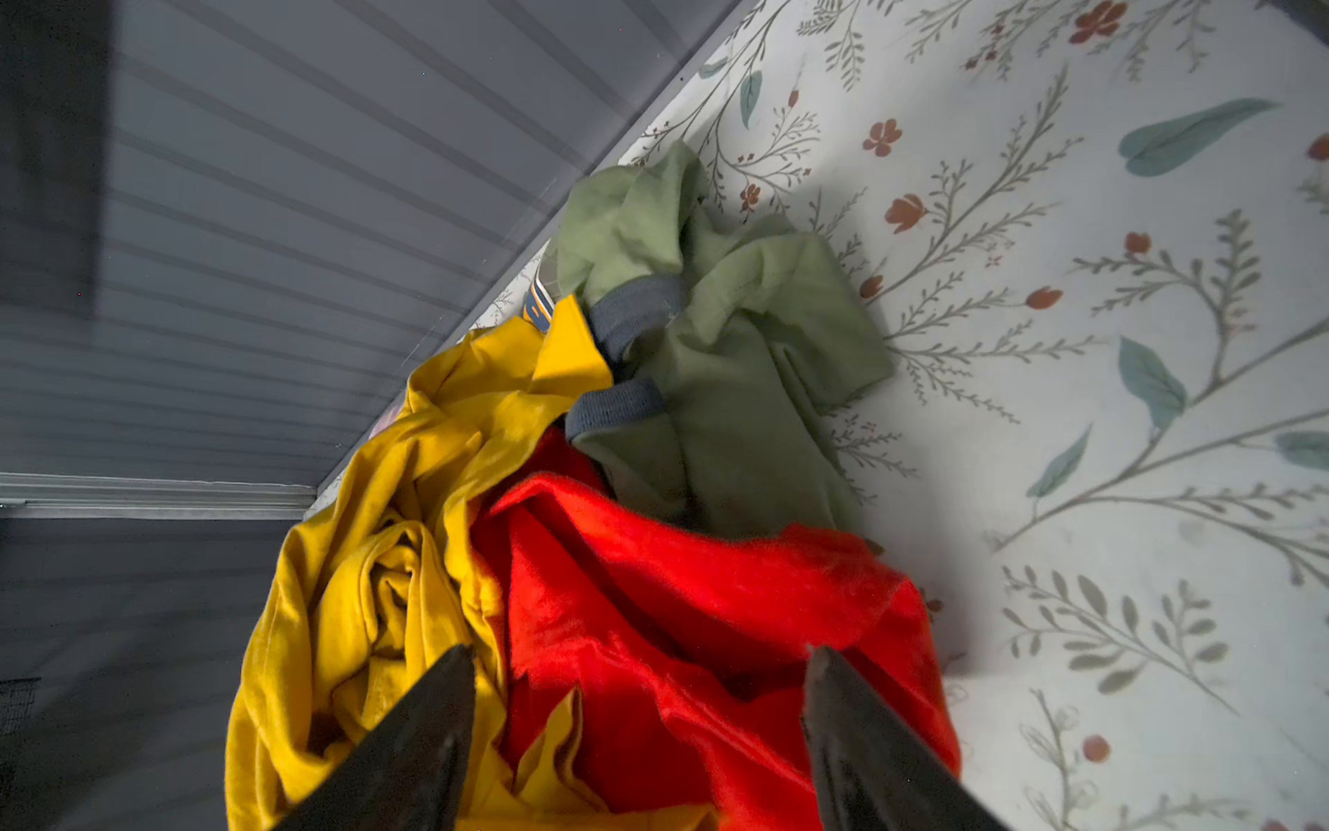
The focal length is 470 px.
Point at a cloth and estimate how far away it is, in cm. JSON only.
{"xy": [772, 350], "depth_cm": 21.2}
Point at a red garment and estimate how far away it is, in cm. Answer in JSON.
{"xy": [675, 621], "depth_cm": 16.2}
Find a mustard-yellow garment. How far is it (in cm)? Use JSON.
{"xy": [376, 601], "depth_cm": 21.2}
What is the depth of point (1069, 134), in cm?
17.3
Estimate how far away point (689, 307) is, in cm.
22.3
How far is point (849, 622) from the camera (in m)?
0.138
